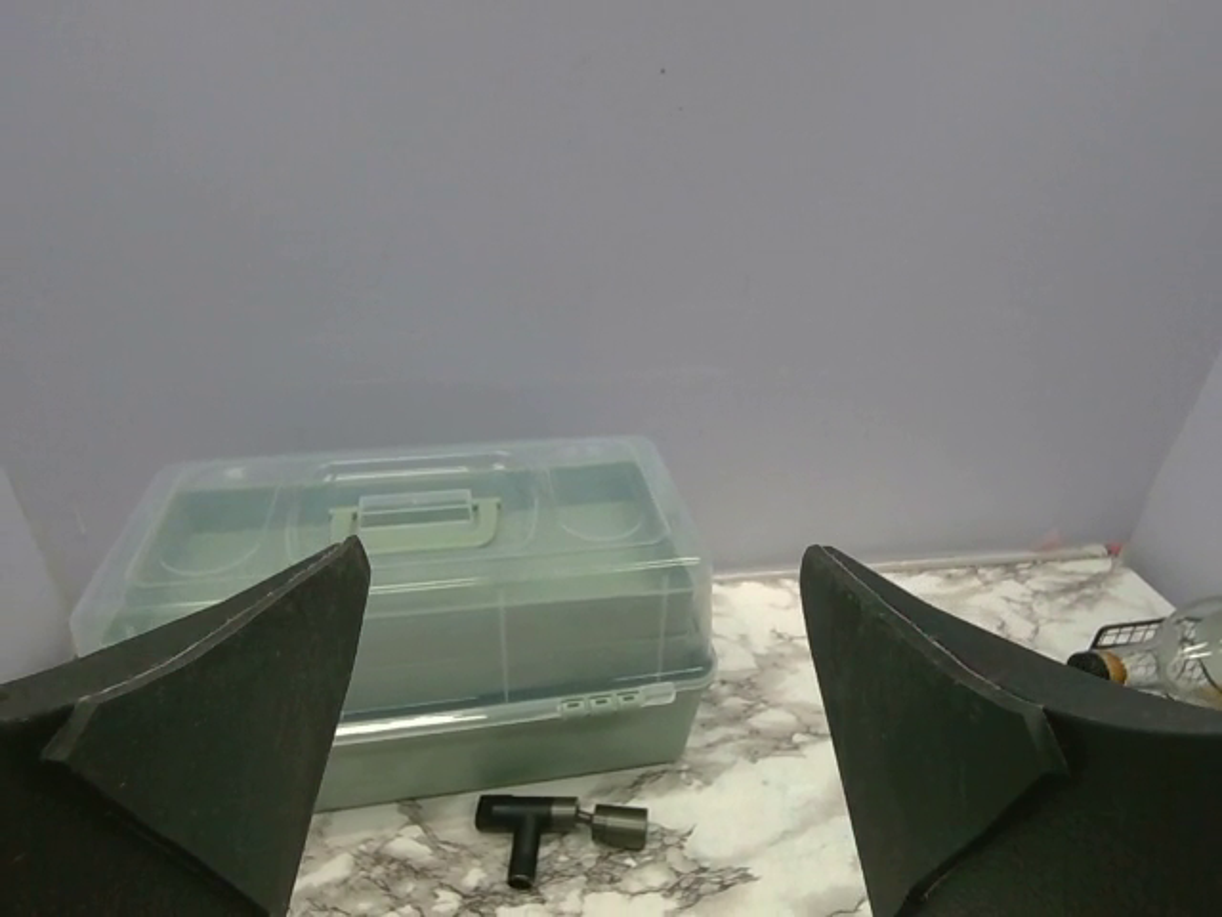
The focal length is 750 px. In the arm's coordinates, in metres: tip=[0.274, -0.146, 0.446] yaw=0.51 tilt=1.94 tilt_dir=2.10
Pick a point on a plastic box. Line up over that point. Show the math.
Plastic box: at (537, 648)
Going straight down, the gripper lands: below the picture
Offset right in the picture ≈ -0.033 m
Offset up in the picture ≈ 0.263 m
Picture right, in the arm's axes = (cos(yaw), sin(yaw)) = (cos(0.51), sin(0.51)) = (0.873, 0.488)
Picture up, in the arm's axes = (-sin(yaw), cos(yaw)) = (-0.488, 0.873)
Move = offset right * picture right + offset up * picture up = -0.033 * (0.873, 0.488) + 0.263 * (-0.488, 0.873) = (-0.157, 0.213) m
New position = tip + move = (0.274, -0.146) + (-0.157, 0.213) = (0.117, 0.067) m
Distance to move = sqrt((-0.157)^2 + 0.213^2) = 0.265 m
Lined up already (within 0.02 m)? 0.265 >= 0.02, so no
